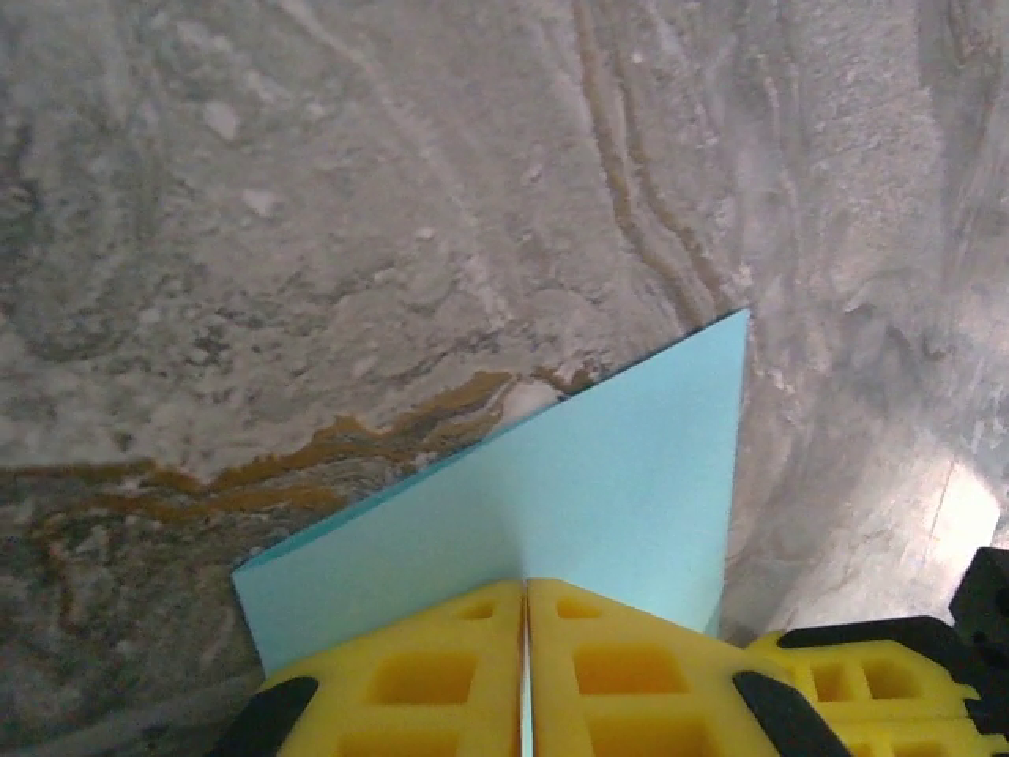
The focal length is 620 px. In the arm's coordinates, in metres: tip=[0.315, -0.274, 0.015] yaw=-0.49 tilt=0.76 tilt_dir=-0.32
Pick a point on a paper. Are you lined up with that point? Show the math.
Paper: at (601, 491)
Where the gripper would land if lowered vertically: (515, 608)
Gap right in the picture ≈ 0.018 m
Gap up in the picture ≈ 0.013 m
Picture right, in the arm's axes = (cos(yaw), sin(yaw)) = (cos(-0.49), sin(-0.49)) = (0.882, -0.471)
Picture up, in the arm's axes = (-sin(yaw), cos(yaw)) = (0.471, 0.882)
Move = gap right × picture right + gap up × picture up = 0.018 × (0.882, -0.471) + 0.013 × (0.471, 0.882) = (0.022, 0.003) m
Target = tip + move = (0.315, -0.274) + (0.022, 0.003) = (0.337, -0.271) m
Length of the move = √(0.022² + 0.003²) = 0.022 m
Lined up (within 0.02 m)? 0.022 ≥ 0.02, so no
